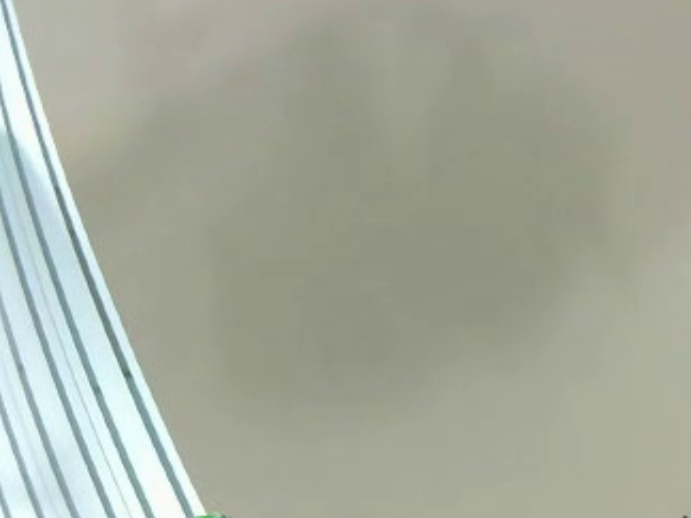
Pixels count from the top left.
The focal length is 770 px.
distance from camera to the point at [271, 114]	527 mm
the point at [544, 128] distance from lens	496 mm
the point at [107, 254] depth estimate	502 mm
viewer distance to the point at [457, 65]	525 mm
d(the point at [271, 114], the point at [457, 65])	131 mm
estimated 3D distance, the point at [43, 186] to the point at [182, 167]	265 mm
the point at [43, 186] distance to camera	714 mm
